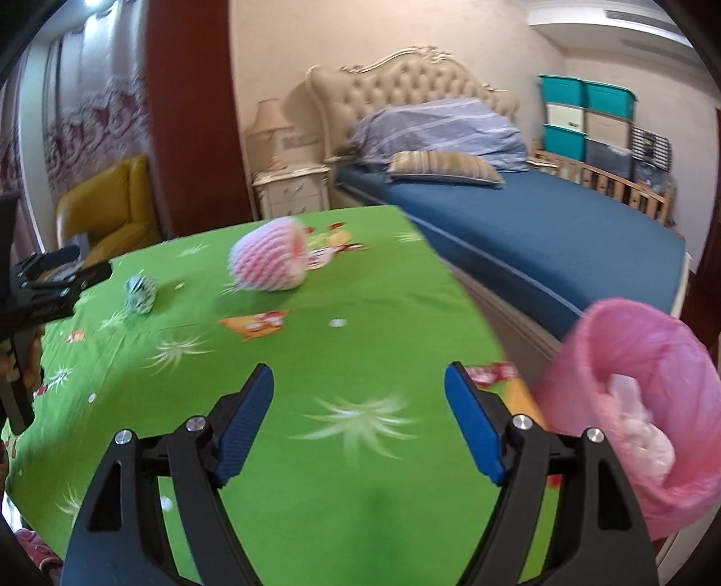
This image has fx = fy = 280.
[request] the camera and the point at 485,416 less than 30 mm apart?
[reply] No.
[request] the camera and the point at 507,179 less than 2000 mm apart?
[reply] Yes.
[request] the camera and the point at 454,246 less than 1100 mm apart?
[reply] Yes.
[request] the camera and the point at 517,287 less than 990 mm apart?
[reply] Yes.
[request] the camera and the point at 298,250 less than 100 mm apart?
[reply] No.
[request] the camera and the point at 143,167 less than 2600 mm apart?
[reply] Yes.
